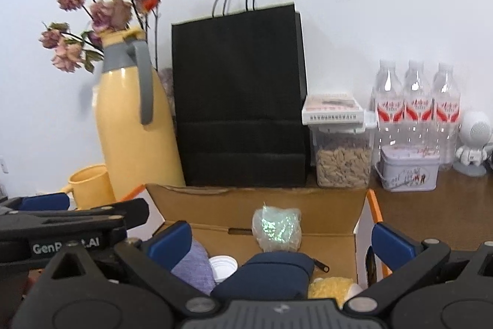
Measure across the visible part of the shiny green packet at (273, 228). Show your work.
Actual size ~ 5.9 cm
Edge pixels: (251, 228), (301, 228)
Apparent size = 301 - 251 = 50 px
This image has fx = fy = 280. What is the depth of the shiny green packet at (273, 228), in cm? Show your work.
Distance = focal length * actual size / apparent size = 280 * 5.9 / 50 = 33.0 cm
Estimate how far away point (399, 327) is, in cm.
4.5
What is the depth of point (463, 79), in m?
0.50
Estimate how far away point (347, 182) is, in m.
0.49
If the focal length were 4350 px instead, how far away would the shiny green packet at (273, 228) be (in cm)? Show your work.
Distance = focal length * actual size / apparent size = 4350 * 5.9 / 50 = 513.3 cm
